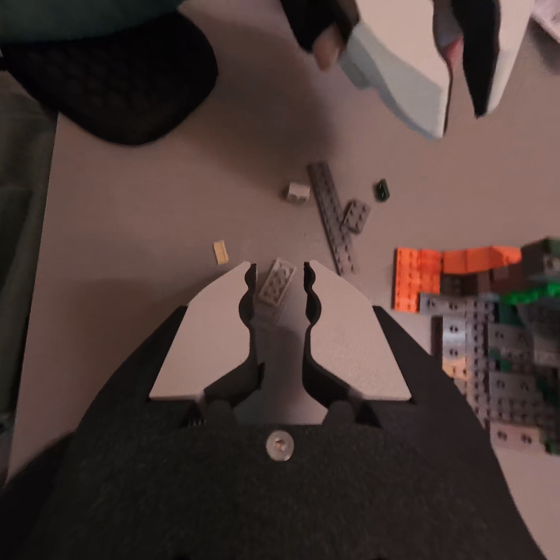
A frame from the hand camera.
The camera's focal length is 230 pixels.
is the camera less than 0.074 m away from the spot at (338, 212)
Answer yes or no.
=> No
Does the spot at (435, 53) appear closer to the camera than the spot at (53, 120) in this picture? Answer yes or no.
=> Yes
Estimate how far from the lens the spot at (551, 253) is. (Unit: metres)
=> 0.105 m
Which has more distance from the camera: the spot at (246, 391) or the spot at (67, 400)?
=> The spot at (67, 400)
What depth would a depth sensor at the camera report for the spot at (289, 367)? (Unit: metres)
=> 0.164 m
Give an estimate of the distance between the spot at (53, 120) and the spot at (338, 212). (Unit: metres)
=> 0.253 m
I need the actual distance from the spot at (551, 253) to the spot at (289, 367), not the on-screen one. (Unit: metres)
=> 0.148 m
